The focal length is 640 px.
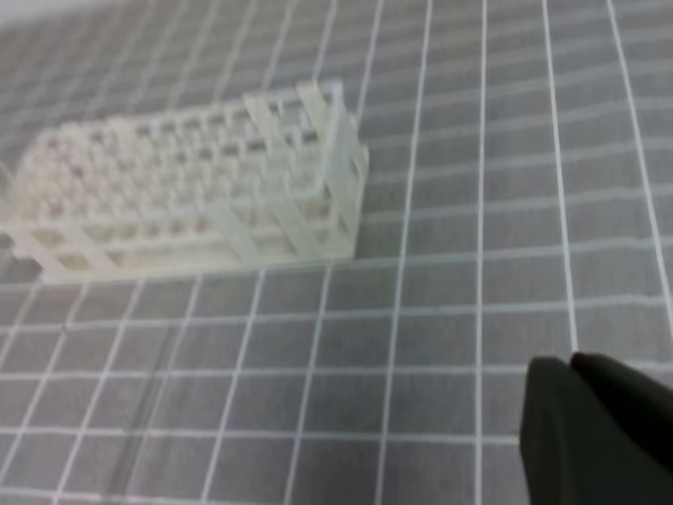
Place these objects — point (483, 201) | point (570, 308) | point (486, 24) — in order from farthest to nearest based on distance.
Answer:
point (486, 24) → point (483, 201) → point (570, 308)

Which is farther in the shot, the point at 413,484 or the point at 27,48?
the point at 27,48

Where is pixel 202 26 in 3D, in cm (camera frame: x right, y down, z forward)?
(-12.6, -25.1, 66.4)

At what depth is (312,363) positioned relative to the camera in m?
0.373

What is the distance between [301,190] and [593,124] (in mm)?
200

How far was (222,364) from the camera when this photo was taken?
1.289 feet

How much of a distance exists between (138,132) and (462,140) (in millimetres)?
238

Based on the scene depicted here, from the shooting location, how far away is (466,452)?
0.314 m

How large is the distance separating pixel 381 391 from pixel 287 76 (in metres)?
0.325

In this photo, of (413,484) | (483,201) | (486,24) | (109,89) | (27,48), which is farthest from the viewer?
(27,48)

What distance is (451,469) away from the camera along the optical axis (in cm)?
31.1

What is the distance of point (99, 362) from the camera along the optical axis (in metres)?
0.425

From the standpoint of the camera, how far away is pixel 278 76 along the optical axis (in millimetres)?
566

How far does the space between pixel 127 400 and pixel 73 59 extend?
0.474m

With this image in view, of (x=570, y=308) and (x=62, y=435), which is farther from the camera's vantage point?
(x=62, y=435)

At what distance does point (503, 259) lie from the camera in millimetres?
375

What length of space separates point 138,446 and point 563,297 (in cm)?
25.5

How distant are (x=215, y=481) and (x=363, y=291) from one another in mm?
138

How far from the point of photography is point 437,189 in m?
0.424

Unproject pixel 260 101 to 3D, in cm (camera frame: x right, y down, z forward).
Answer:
(-4.4, -11.4, 43.2)

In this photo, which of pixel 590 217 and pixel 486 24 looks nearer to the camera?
pixel 590 217

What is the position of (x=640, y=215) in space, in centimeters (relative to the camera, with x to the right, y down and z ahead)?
(17.8, -3.1, 36.4)

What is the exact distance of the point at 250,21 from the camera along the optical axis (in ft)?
2.101
